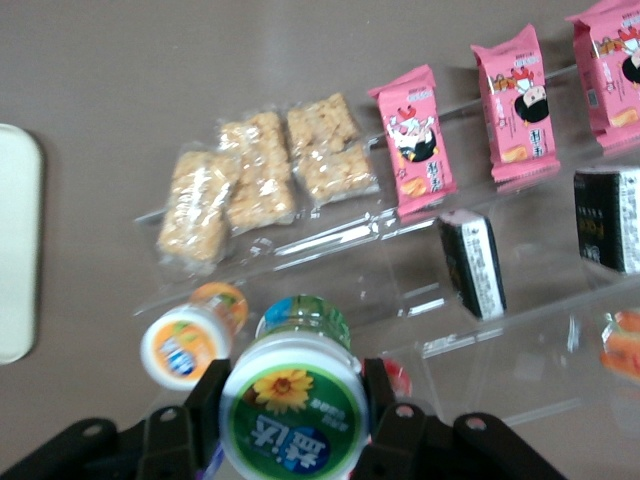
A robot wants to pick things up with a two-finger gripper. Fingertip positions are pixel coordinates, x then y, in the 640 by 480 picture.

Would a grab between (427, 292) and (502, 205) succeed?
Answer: Yes

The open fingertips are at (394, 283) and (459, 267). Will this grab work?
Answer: No

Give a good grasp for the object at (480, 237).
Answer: [[435, 269], [499, 254]]

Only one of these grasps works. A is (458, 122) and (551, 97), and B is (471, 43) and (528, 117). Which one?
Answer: A

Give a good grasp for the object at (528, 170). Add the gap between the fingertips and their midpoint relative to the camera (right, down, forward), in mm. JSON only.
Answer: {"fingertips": [[460, 128], [550, 99]], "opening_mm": 87, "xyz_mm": [169, -118, 358]}

